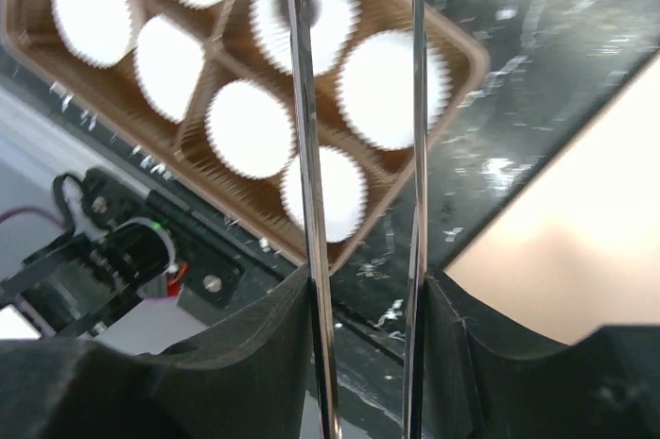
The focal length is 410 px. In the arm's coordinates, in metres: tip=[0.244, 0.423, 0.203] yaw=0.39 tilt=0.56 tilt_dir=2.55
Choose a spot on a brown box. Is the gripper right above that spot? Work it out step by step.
Brown box: at (103, 89)
Spot straight below the gripper: (448, 149)
Gap right in the image ≈ -0.276 m
Gap up in the image ≈ 0.039 m
Image right, in the arm's axes = (cos(yaw), sin(yaw)) = (cos(0.39), sin(0.39)) = (0.925, 0.380)
Image up, in the arm's axes = (-sin(yaw), cos(yaw)) = (-0.380, 0.925)
Move = gap right × image right + gap up × image up = -0.276 × (0.925, 0.380) + 0.039 × (-0.380, 0.925) = (-0.270, -0.069) m
Goal = tip + move = (0.244, 0.423) + (-0.270, -0.069) = (-0.026, 0.354) m
Length of the move = √((-0.270)² + (-0.069)²) = 0.279 m
Lined up (within 0.02 m)? 0.279 ≥ 0.02, so no
